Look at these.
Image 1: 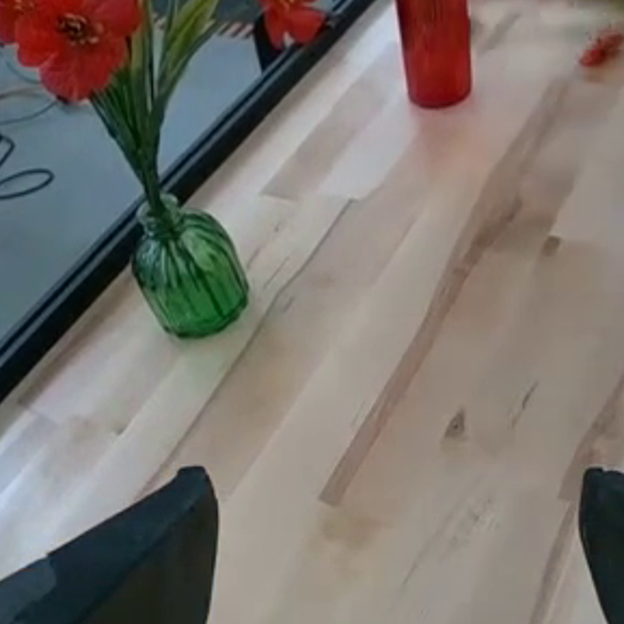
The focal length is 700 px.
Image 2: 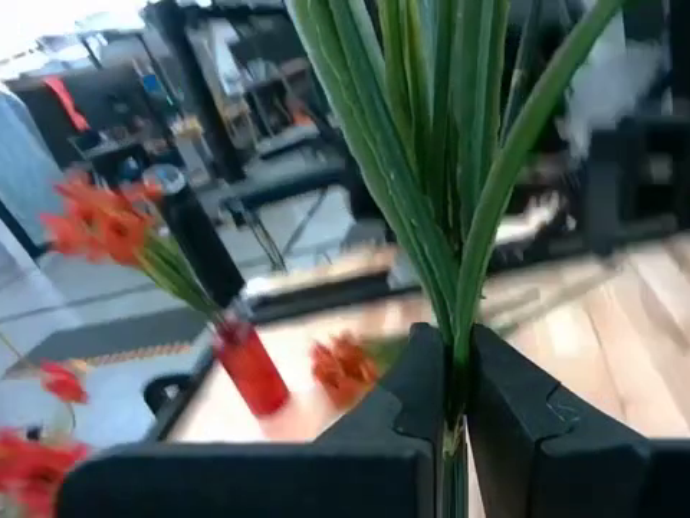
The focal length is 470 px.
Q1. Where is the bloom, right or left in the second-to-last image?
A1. left

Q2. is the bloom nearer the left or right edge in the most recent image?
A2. left

